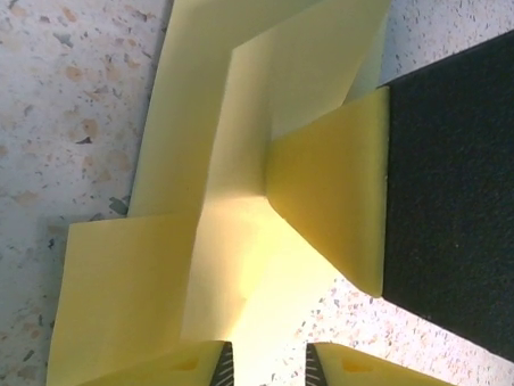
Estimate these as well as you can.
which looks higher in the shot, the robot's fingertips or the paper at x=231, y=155 the paper at x=231, y=155
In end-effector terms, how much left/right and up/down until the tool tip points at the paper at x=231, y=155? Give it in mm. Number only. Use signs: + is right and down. [-10, -31]
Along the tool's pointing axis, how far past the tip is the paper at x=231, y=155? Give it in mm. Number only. 39
